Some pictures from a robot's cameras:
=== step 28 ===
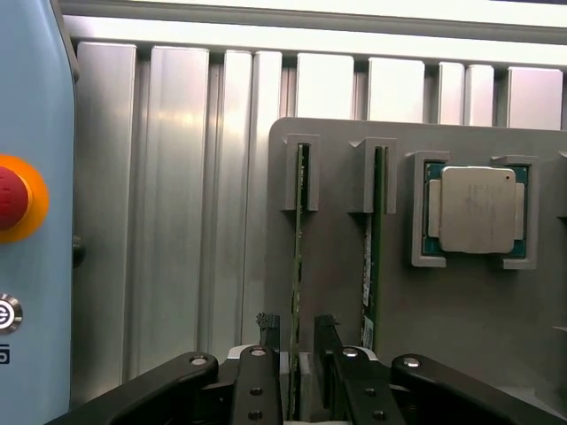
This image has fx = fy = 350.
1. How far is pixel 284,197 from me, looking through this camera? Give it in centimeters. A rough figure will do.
Somewhere near 18 cm.
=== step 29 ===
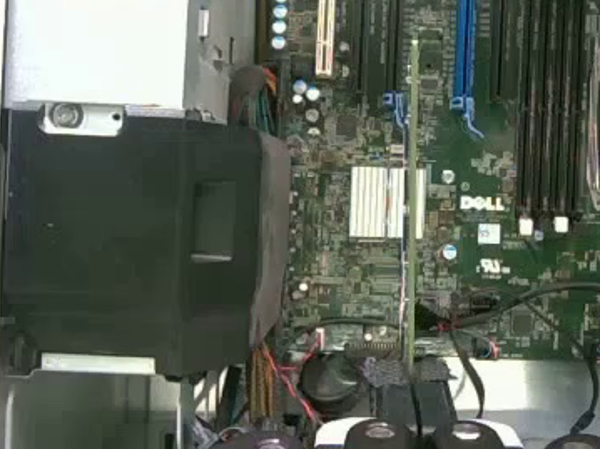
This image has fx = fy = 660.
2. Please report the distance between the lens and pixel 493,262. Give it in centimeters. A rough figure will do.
Maybe 38 cm.
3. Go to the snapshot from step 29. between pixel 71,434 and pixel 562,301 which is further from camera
I think pixel 562,301.
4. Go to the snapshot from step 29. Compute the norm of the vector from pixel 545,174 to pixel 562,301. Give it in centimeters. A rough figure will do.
8 cm or so.
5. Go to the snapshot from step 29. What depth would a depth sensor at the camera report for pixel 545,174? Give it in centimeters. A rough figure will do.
It's about 38 cm away.
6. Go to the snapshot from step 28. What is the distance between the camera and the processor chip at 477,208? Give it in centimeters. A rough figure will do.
Its depth is about 17 cm.
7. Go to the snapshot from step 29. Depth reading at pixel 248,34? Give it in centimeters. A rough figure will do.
It's 36 cm away.
